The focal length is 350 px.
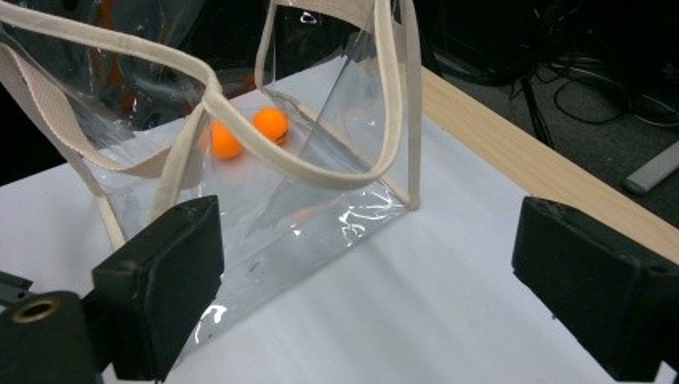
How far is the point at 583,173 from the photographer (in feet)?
1.27

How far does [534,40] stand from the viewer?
1479 millimetres

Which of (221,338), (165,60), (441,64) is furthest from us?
(441,64)

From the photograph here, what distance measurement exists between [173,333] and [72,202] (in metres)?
0.37

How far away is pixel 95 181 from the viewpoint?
333mm

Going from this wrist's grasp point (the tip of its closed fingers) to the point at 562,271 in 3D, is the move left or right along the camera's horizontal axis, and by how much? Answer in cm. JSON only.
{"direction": "right", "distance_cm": 4.0}

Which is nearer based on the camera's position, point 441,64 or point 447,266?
point 447,266

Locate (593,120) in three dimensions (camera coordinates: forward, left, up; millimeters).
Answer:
(1356, -998, 278)

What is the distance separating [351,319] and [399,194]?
13.0 cm

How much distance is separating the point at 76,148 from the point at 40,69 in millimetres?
65

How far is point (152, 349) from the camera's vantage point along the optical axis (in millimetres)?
61

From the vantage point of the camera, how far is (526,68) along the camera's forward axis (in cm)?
150.0

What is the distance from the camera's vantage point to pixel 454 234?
31.8 centimetres

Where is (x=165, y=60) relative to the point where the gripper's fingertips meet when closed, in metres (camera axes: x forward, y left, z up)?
(0.076, 0.103, 0.078)

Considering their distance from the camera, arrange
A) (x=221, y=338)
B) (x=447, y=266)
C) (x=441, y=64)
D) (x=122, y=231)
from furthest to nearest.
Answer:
(x=441, y=64) → (x=122, y=231) → (x=447, y=266) → (x=221, y=338)

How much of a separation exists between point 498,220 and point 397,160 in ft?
0.38

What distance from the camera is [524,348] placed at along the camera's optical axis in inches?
10.04

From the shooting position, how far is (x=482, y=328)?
26.5 cm

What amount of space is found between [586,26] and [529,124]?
0.68 m

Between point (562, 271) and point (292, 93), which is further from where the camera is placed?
point (292, 93)

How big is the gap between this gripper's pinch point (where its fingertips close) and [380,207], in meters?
0.23

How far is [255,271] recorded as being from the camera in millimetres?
301

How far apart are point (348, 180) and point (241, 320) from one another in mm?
187

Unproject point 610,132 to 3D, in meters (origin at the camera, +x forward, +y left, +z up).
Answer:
(1.315, -1.036, 0.227)

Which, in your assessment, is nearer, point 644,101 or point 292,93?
point 292,93

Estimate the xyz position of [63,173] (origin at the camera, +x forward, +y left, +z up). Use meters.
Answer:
(0.377, 0.301, 0.020)

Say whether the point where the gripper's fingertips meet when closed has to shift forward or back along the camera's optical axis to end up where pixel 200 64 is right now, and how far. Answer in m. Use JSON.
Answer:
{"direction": "forward", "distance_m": 0.061}
